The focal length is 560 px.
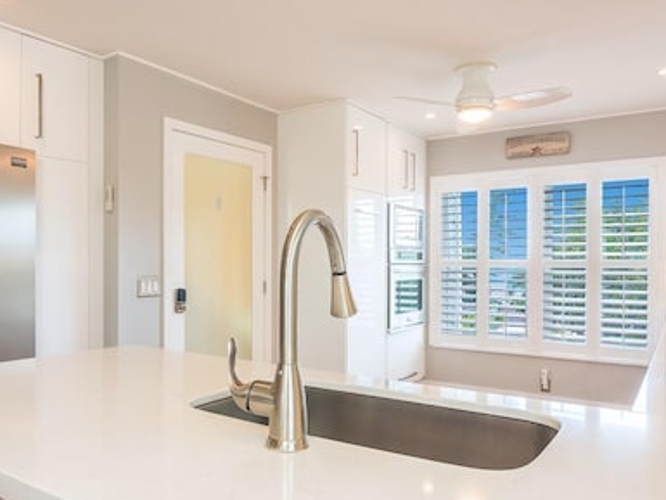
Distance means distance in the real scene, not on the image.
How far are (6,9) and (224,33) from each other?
101cm

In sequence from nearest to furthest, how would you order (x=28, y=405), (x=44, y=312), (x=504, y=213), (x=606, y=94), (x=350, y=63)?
(x=28, y=405) → (x=44, y=312) → (x=350, y=63) → (x=606, y=94) → (x=504, y=213)

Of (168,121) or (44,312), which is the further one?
(168,121)

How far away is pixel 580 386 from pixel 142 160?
3.74 meters

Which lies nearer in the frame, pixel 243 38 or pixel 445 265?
pixel 243 38

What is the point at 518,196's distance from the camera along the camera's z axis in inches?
194

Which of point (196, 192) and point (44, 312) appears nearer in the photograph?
point (44, 312)

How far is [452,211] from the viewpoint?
522 cm

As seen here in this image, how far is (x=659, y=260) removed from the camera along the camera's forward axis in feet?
14.4

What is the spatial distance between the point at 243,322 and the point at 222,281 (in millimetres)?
367

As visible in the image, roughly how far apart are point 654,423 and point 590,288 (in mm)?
3757

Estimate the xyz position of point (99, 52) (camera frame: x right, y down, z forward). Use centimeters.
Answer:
(-130, -109, 314)

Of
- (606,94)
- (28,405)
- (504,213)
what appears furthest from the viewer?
(504,213)

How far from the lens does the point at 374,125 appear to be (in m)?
4.48

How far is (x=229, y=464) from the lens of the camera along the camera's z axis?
2.83ft

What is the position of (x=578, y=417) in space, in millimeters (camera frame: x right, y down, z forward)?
(498, 343, 1142)

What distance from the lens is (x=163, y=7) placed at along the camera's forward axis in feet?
8.65

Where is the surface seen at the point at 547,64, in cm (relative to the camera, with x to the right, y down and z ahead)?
(127, -109, 348)

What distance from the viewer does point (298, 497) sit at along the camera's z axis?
29.0 inches

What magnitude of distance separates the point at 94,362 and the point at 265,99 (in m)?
2.75

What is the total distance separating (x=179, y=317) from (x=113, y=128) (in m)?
1.17

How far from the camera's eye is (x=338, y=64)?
11.2ft

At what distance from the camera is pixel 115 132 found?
10.3 ft
